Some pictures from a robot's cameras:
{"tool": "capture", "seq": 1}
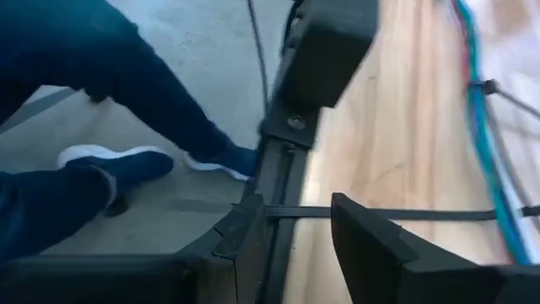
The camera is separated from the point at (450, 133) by 0.16 m.
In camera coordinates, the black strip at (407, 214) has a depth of 0.13 m.
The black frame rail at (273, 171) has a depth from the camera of 0.12 m.
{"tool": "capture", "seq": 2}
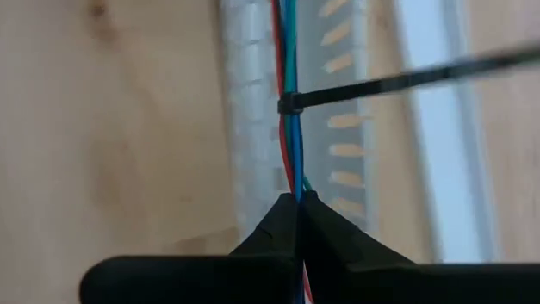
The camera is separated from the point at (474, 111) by 0.20 m.
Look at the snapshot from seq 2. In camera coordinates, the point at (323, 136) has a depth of 0.16 m.
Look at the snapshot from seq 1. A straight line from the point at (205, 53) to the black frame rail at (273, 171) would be 1.02 m long.
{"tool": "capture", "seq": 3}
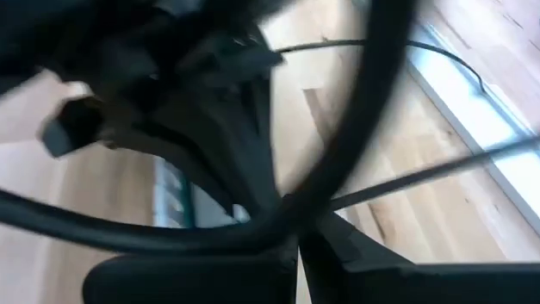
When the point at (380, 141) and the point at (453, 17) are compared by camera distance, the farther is the point at (453, 17).
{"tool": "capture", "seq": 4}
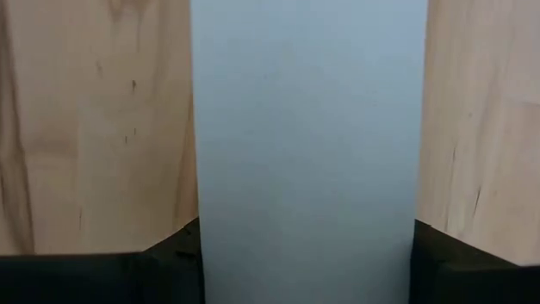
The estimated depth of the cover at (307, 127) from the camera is 0.06 m.
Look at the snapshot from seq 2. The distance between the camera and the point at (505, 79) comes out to 0.20 m.
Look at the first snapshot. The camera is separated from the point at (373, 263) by 0.07 m.
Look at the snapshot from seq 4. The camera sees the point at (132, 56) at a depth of 0.10 m.
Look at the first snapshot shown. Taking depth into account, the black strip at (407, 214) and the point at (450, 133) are 0.07 m apart.
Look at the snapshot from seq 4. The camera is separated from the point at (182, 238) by 0.07 m.
